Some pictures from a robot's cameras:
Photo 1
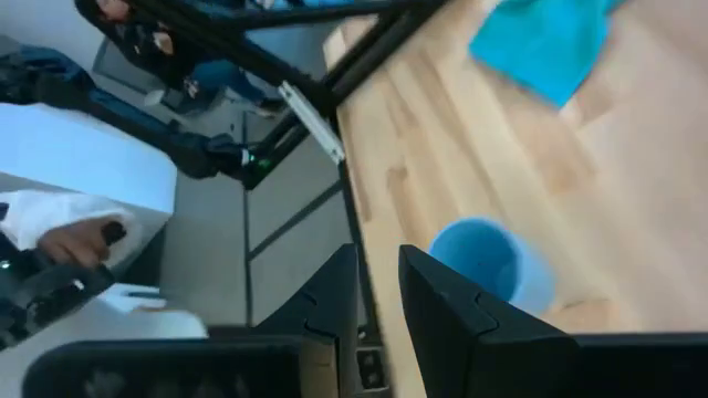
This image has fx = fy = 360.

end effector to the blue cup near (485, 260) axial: 0.181 metres
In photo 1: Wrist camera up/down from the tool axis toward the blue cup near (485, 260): Down
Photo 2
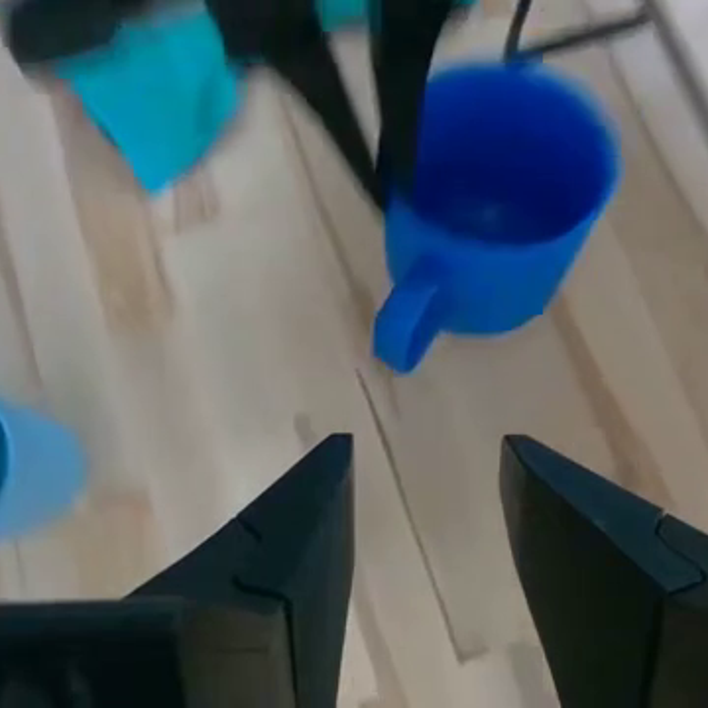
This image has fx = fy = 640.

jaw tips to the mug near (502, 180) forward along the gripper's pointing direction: 0.189 metres
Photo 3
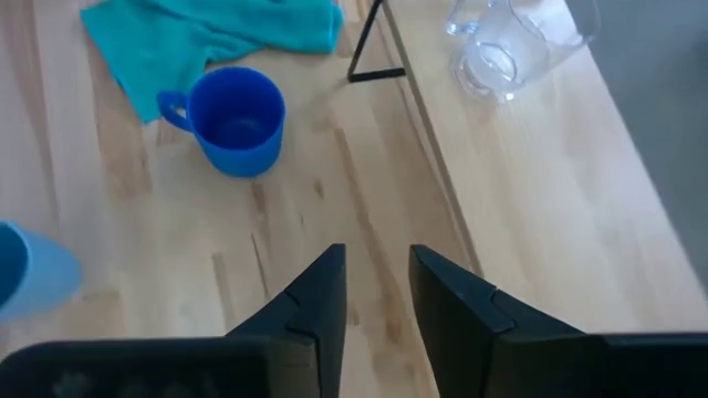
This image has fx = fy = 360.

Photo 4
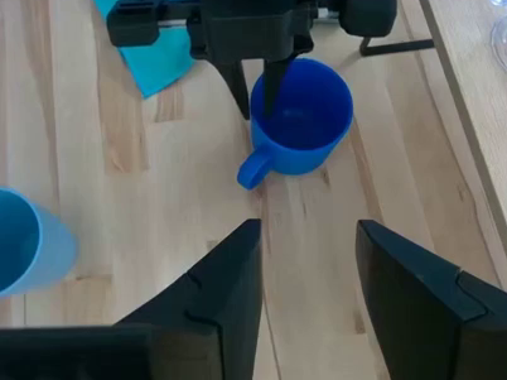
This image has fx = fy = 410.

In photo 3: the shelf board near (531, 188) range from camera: 0.299 metres
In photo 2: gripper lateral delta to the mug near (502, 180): 0.041 metres to the right
